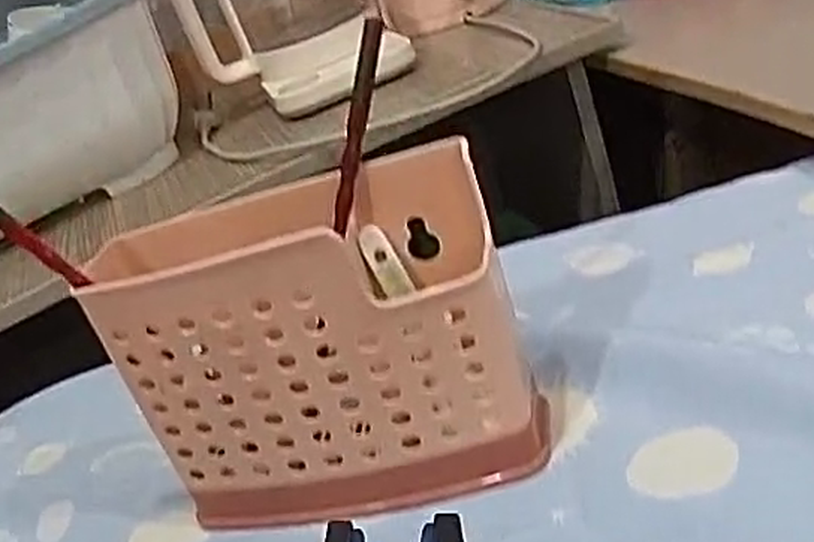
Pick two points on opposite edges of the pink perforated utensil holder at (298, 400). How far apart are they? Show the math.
Real size ≈ 15.8 cm
Opposite edges: (265, 191), (359, 513)
Size in pixels = sqrt((359 - 265)^2 + (513 - 191)^2) = 335 px
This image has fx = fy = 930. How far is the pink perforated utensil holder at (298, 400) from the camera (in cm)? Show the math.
Distance = focal length * real size / size in pixels = 930 * 15.8 / 335 = 43.9 cm
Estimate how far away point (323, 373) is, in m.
0.402
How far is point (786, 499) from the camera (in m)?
0.348
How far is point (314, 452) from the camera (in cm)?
42.6
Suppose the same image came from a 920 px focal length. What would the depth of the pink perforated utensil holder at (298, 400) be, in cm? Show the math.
Distance = focal length * real size / size in pixels = 920 * 15.8 / 335 = 43.4 cm
